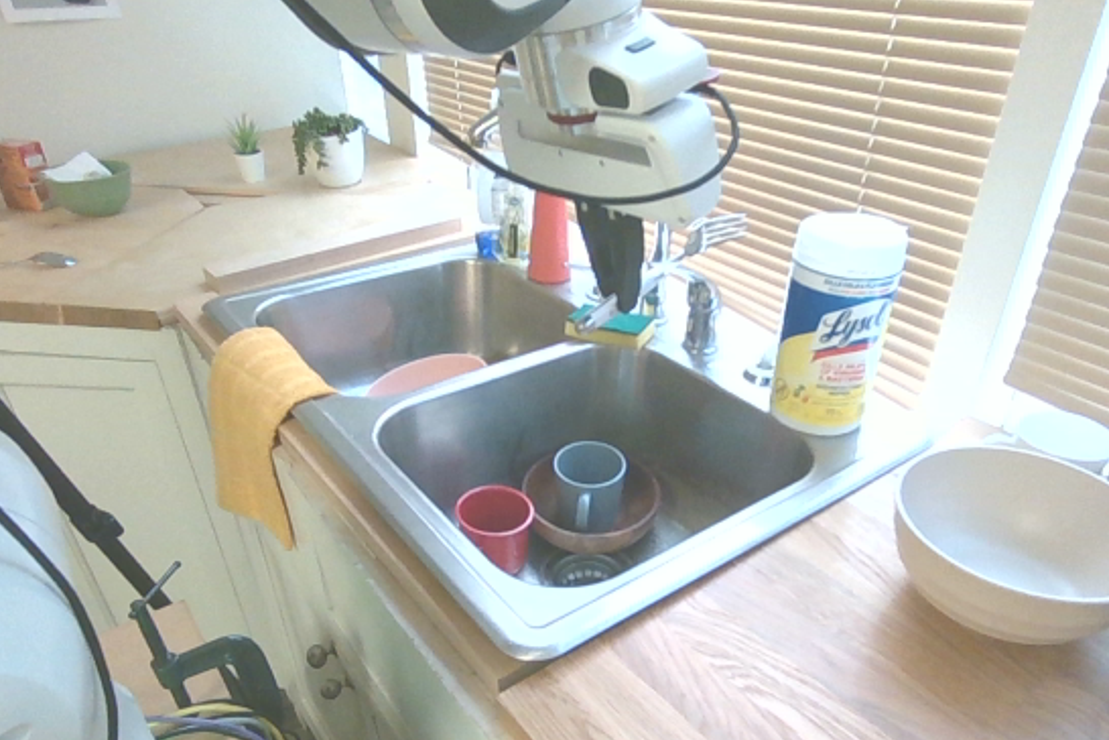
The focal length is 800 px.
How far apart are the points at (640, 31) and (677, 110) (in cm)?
5.5
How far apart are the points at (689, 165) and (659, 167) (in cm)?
2.1
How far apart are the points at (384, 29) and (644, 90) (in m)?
0.150
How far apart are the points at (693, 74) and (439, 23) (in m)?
0.156
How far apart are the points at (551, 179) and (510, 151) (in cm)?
4.8
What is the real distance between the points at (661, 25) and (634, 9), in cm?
1.9
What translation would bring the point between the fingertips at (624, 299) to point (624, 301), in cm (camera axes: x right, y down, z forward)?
-0.1, 0.5, -1.5
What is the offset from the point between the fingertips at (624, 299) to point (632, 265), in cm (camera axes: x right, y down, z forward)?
0.4, -1.9, -3.4
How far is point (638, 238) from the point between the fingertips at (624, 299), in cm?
6.0
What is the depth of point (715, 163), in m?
0.507
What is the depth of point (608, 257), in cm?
62.2
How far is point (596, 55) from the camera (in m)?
0.477
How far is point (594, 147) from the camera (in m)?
0.545
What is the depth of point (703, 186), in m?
0.508
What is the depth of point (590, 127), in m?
0.540
